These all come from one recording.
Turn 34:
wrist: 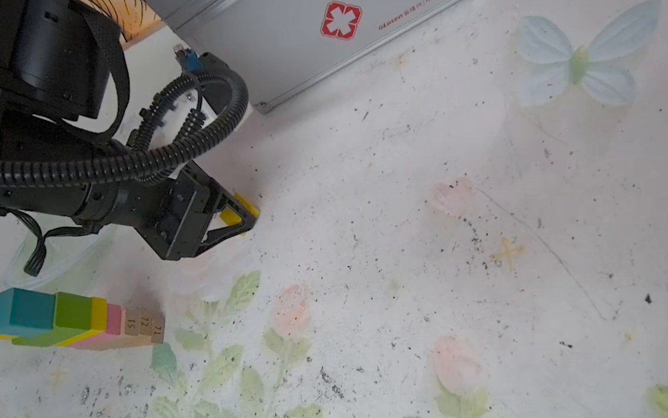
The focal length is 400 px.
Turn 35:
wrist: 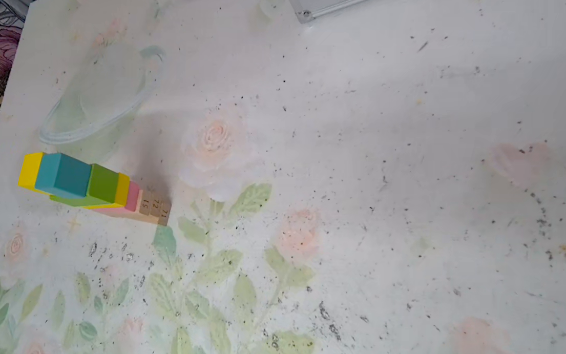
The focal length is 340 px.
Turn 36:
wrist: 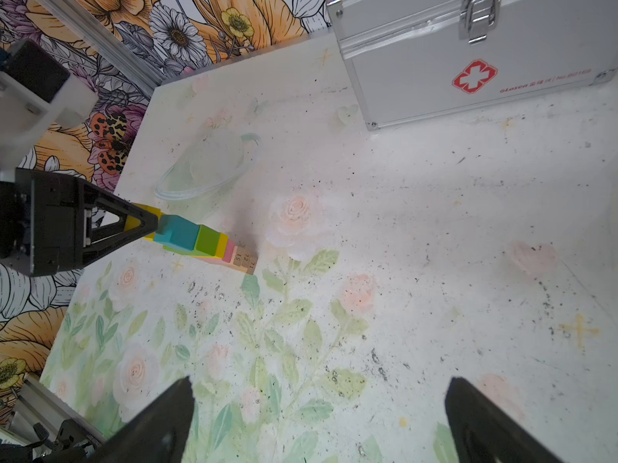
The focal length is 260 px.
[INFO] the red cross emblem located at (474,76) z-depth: 27.4 centimeters
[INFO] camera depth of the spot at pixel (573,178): 24.5 centimeters
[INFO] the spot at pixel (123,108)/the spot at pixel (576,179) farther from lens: The spot at pixel (123,108)
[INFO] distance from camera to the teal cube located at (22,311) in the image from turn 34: 34.5 centimeters
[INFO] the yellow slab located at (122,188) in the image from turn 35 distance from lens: 33.4 centimeters
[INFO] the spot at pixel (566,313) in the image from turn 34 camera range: 25.6 centimeters
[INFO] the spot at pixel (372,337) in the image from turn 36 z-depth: 28.2 centimeters
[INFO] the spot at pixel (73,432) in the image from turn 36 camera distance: 44.1 centimeters
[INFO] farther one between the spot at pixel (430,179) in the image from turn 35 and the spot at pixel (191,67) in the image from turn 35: The spot at pixel (191,67) in the image from turn 35
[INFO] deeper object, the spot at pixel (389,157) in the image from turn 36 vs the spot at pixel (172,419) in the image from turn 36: The spot at pixel (389,157) in the image from turn 36
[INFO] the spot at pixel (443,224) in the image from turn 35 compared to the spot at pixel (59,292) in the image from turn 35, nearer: The spot at pixel (443,224) in the image from turn 35
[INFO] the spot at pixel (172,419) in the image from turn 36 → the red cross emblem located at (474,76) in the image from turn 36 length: 35.8 centimeters
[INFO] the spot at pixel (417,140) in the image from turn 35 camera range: 30.3 centimeters
